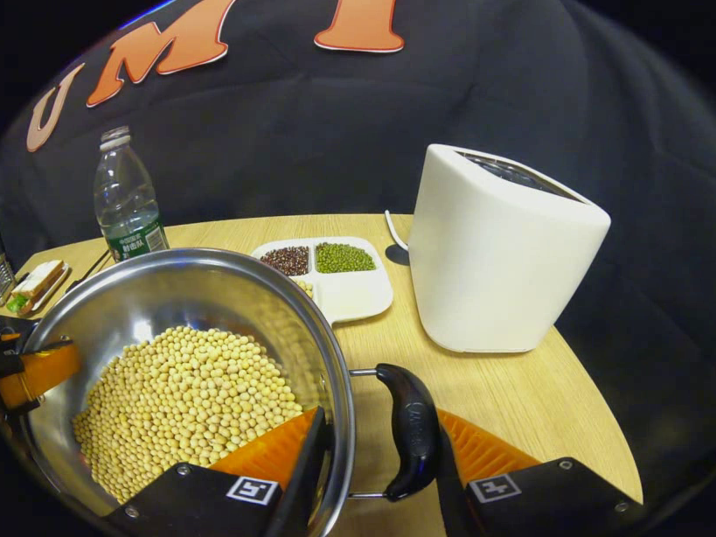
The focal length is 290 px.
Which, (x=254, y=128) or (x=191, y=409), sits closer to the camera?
(x=191, y=409)

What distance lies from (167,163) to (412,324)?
0.583m

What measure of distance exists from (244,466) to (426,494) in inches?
4.64

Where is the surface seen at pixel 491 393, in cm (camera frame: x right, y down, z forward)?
(9.7, 9.7, 17.2)

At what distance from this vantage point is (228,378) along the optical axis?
0.164 metres

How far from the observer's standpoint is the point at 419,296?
0.243 metres

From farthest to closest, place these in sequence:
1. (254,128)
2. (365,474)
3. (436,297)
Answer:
(254,128), (436,297), (365,474)

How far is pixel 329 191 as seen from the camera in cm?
53.9

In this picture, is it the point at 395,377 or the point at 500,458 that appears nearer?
the point at 500,458

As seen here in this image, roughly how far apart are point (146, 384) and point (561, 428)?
12.06 inches

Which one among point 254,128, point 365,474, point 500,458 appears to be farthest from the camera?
point 254,128

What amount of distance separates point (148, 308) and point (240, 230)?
241mm

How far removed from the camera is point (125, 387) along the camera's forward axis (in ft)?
0.462

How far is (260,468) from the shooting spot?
0.224ft

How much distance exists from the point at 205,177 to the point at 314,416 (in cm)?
55.0

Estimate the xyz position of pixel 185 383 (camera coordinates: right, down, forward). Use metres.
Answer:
(-0.117, 0.082, 0.153)

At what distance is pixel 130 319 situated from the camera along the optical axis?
177 mm

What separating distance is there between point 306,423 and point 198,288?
0.139m

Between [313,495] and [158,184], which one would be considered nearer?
[313,495]

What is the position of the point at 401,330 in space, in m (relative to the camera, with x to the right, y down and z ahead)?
(0.036, 0.056, 0.227)

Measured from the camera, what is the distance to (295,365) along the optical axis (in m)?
0.166

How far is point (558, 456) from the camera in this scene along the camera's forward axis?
0.118 m

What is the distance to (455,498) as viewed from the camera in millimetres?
54
